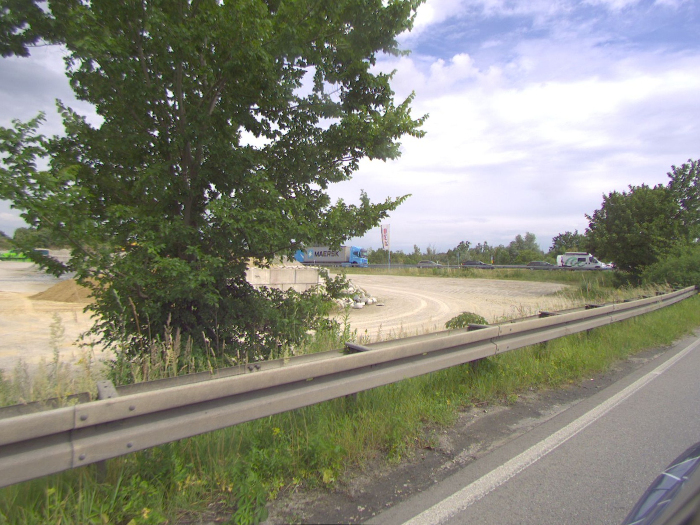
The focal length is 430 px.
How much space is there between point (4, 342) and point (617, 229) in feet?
128

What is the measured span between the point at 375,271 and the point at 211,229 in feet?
215

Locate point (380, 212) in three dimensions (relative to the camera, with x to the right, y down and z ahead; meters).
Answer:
(0.43, -0.68, 6.20)

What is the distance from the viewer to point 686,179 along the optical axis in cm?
3437

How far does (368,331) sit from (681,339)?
36.4ft

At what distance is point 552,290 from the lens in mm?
40647

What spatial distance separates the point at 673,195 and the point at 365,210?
37.1 metres

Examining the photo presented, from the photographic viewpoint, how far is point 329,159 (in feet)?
16.9

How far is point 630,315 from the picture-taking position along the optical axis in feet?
31.6

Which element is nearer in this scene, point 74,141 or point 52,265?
point 52,265

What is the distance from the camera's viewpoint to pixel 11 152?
359 cm

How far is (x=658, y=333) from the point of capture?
856cm

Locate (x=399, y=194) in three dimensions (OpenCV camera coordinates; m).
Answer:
(0.68, -0.90, 6.07)

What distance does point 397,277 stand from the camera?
57884 mm

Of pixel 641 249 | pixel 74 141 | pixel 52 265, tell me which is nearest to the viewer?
pixel 52 265

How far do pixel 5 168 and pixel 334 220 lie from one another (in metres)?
3.22

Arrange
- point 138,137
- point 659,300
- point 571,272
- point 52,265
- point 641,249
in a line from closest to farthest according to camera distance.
point 52,265 → point 138,137 → point 659,300 → point 641,249 → point 571,272

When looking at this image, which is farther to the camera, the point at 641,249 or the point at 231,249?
the point at 641,249

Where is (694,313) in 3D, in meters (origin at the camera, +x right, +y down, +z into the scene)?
(8.17, 1.16, 10.82)

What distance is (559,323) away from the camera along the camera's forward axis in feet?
19.8

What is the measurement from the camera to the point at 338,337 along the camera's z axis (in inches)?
661

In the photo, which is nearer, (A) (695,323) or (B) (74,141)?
(B) (74,141)

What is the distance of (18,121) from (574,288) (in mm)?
47500
